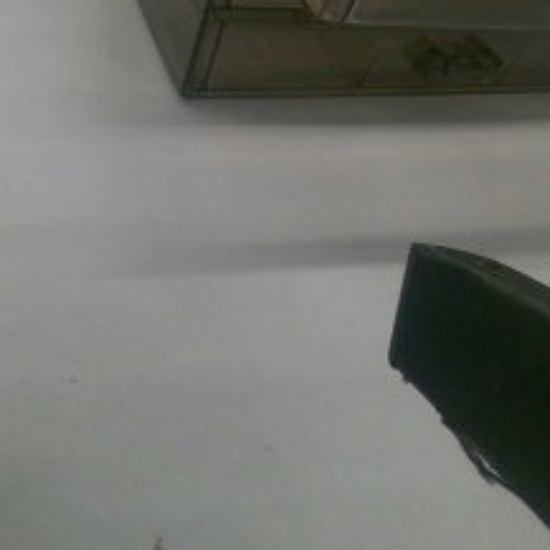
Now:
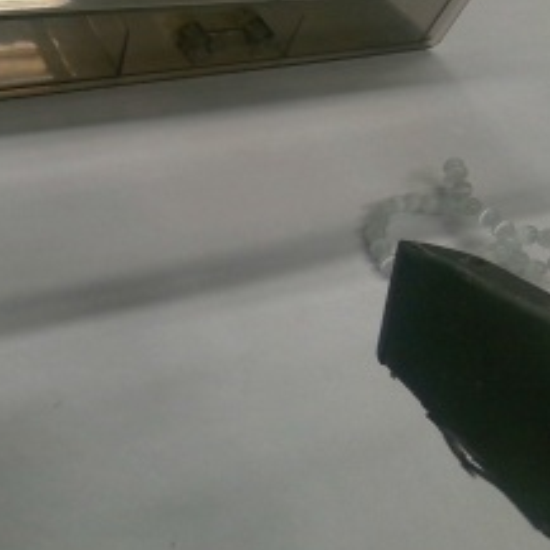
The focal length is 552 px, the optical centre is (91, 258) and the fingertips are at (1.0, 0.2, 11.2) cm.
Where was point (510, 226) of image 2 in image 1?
out of view
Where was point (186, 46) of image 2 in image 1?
[426, 68]
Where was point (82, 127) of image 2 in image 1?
[331, 126]
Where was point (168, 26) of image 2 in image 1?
[409, 50]
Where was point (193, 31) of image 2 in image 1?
[432, 56]
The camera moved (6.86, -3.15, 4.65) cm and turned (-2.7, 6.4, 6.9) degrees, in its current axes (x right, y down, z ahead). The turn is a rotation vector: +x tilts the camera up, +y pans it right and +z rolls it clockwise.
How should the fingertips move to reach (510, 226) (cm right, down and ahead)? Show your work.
Same point in image 1: out of view, so can't triangulate
Depth ≈ 16.8 cm
Right of the camera ≈ 12.9 cm
Down from the camera ≈ -1.0 cm
From the fingertips = (right, down, depth) − fingertips = (12.9, -1.0, 16.8) − (1.0, 0.2, 11.2) = (11.9, -1.2, 5.6) cm
Would the fingertips close on that exact spot? no
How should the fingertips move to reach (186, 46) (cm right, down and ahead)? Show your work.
Same point in image 1: (426, 68)
Lens distortion: small
With the camera's turn undone = (426, 68) rotated by (2.7, -6.4, -6.9) degrees = (327, 16)
Parallax in x = 327 − 186 = 141 px
Pixels from centre = 327 − 91 = 236 px
Depth = (focal length × move right − pixels from centre × move ahead) / parallax = (552 × 6.86 − 236 × 4.65) / 141 = (3786.72 − 1097.4) / 141 = 2689.32 / 141 = 19.1 cm
Right of the camera = (x − centre x) × depth / focal length = (186 − 91) × 19.1 / 552 = 3.3 cm
Down from the camera = (y − centre y) × depth / focal length = (46 − 258) × 19.1 / 552 = -7.3 cm
From the fingertips = (right, down, depth) − fingertips = (3.3, -7.3, 19.1) − (1.0, 0.2, 11.2) = (2.3, -7.5, 7.9) cm
Would the fingertips close on that exact spot? no
